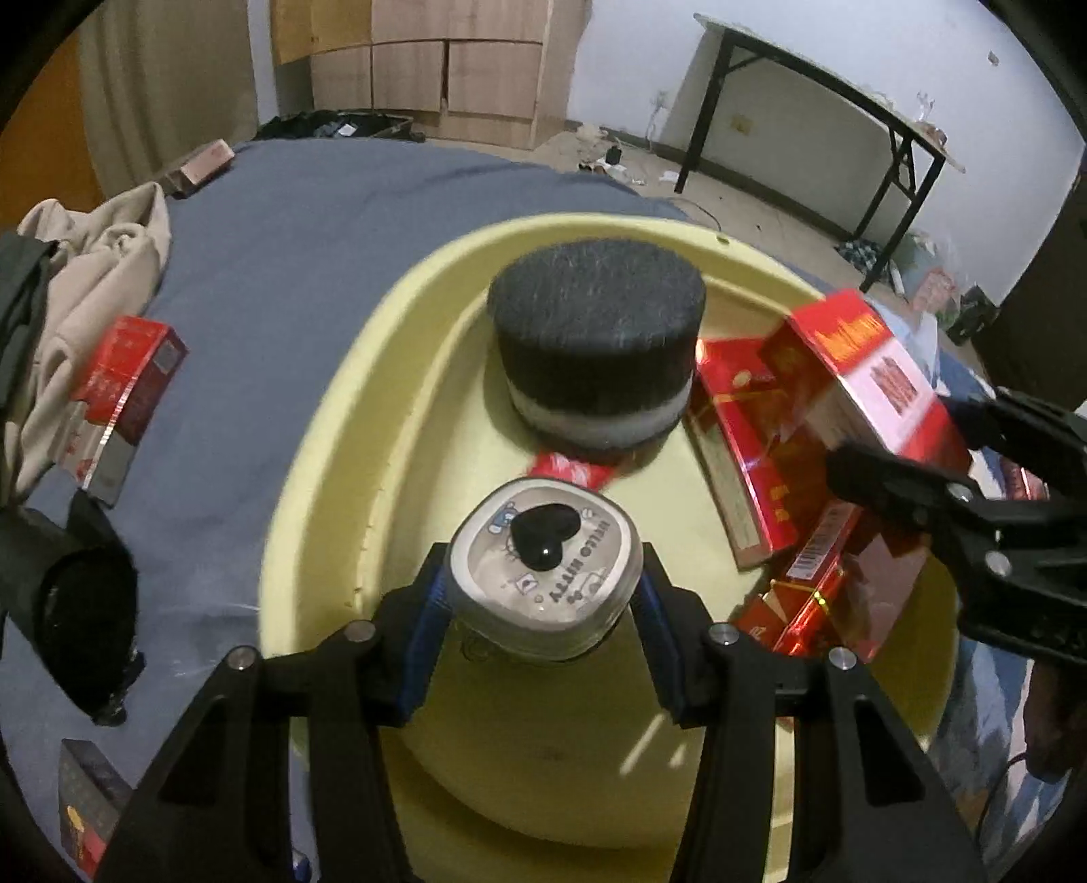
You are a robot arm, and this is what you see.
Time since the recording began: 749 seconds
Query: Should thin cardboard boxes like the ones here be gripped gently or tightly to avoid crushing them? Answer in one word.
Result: Gently
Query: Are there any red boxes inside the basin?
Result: Yes, there are.
Query: Does the object located at (598,341) stretch wider than 1 inch? Answer in JSON.
Result: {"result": true}
Query: How wide is the small Hello Kitty tin located at (545,557) where the fingers would close on it (inches)? Answer in JSON.
Result: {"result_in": 1.6}
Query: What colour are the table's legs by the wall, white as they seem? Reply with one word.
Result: Black
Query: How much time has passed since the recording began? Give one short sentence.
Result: 749 seconds have passed since the recording began.
